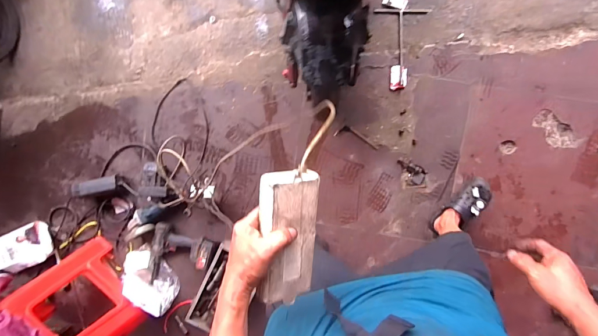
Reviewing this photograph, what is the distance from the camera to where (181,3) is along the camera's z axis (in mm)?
1363

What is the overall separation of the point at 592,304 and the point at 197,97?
127.1cm

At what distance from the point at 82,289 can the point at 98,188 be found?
515 mm

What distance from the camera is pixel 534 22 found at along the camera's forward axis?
1198 millimetres

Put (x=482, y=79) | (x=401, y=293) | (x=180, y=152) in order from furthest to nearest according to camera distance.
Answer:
(x=180, y=152) → (x=482, y=79) → (x=401, y=293)

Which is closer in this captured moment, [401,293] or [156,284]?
[401,293]

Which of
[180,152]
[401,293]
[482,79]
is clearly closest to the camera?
[401,293]

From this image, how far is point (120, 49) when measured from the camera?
55.47 inches

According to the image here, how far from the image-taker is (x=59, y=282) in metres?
1.206

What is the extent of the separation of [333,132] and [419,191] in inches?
15.49

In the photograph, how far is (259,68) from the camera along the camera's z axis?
4.289 feet

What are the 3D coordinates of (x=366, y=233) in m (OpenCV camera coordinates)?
(0.265, 0.256, 1.311)

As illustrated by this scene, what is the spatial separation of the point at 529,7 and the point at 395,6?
468 mm

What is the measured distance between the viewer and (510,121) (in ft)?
4.000

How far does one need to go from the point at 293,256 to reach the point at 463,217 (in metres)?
0.858

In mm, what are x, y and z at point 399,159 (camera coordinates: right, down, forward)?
(380, -32, 1263)

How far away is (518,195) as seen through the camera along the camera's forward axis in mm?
1223

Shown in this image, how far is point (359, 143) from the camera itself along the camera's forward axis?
1.274m

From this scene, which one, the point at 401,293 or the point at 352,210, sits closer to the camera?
the point at 401,293

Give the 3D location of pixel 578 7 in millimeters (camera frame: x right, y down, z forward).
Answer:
(992, -568, 1189)

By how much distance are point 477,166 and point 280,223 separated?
1.047 meters

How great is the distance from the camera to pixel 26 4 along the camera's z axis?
1450 millimetres
